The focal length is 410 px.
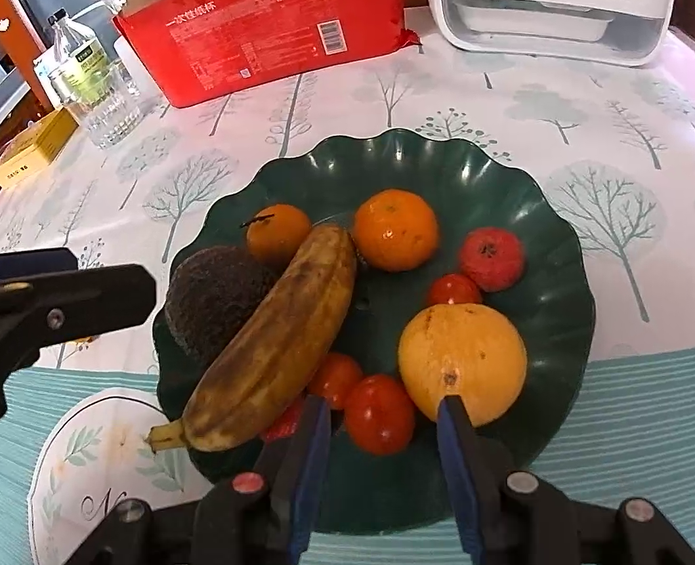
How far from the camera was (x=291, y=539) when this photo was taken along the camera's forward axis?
0.223ft

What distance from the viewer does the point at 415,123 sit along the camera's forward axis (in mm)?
303

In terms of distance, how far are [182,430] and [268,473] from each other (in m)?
0.083

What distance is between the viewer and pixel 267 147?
0.329 metres

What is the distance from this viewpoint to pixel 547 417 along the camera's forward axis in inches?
5.76

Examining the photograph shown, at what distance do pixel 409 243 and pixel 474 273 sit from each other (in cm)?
3.6

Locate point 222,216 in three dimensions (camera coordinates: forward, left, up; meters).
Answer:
(0.259, 0.084, 0.044)

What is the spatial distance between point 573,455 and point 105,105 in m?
0.587

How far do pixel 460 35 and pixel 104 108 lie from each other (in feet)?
1.428

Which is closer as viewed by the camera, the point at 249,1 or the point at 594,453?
the point at 594,453

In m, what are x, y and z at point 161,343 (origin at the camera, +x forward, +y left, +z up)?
(0.213, 0.108, -0.034)

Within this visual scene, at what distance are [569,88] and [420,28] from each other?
203 millimetres

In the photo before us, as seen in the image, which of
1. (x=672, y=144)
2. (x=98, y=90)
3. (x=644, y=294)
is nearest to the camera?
(x=644, y=294)

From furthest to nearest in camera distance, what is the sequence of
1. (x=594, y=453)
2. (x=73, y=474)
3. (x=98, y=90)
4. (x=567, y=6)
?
(x=98, y=90)
(x=567, y=6)
(x=73, y=474)
(x=594, y=453)

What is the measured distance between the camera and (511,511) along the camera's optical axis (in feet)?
0.224

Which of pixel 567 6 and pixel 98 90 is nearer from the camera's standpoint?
pixel 567 6

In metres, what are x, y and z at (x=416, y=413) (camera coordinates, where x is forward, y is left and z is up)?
(0.164, -0.029, -0.056)

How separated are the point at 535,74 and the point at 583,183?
0.507ft

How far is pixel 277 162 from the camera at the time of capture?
0.886 ft

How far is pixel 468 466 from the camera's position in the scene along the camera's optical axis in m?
0.081

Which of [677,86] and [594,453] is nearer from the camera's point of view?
[594,453]

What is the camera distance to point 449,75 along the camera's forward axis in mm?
334

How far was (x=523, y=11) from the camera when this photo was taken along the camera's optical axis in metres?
0.296
